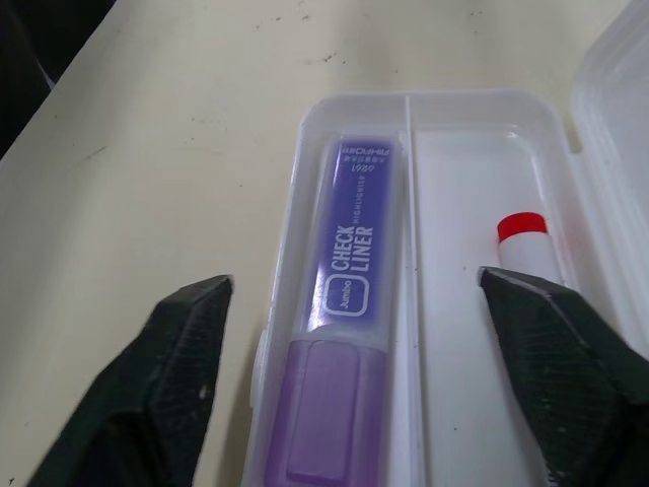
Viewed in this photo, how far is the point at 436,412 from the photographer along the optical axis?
0.328 ft

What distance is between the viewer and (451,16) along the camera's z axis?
18.7cm

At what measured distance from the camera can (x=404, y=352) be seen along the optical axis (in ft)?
0.357

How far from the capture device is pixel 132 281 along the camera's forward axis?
13.1 centimetres

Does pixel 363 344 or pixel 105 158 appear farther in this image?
pixel 105 158

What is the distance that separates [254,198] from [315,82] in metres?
0.065

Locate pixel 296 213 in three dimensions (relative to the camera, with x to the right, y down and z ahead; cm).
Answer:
(-0.8, -1.0, 13.3)

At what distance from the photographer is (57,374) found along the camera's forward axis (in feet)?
0.386

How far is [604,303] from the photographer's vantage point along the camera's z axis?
3.99 inches

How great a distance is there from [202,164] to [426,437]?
0.121m

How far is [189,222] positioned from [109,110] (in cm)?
8.2

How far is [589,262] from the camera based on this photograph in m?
0.109

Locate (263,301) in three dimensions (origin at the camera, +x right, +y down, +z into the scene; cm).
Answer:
(-1.7, 1.8, 12.2)

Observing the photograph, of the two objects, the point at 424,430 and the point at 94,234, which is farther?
the point at 94,234

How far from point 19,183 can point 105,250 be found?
59mm

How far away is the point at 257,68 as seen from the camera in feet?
0.597

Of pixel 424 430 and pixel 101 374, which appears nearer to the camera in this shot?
pixel 101 374

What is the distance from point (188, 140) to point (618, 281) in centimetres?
15.3

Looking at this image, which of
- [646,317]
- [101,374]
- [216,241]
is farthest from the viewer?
[216,241]

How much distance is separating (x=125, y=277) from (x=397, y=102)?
0.378 ft

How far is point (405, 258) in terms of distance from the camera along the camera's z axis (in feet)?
0.404

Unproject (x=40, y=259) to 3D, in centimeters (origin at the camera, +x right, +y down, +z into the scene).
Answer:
(-10.0, 0.6, 14.0)

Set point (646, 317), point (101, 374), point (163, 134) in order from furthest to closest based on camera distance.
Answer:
point (163, 134) → point (646, 317) → point (101, 374)
